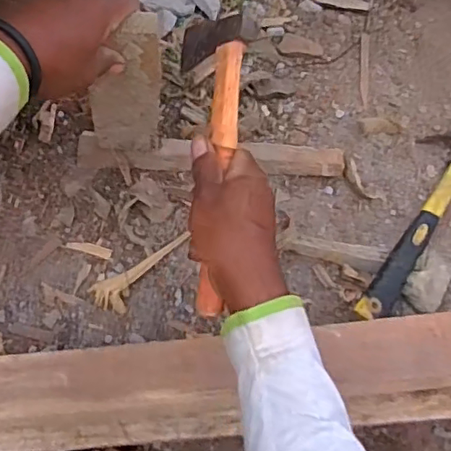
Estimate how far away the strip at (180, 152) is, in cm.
66.2
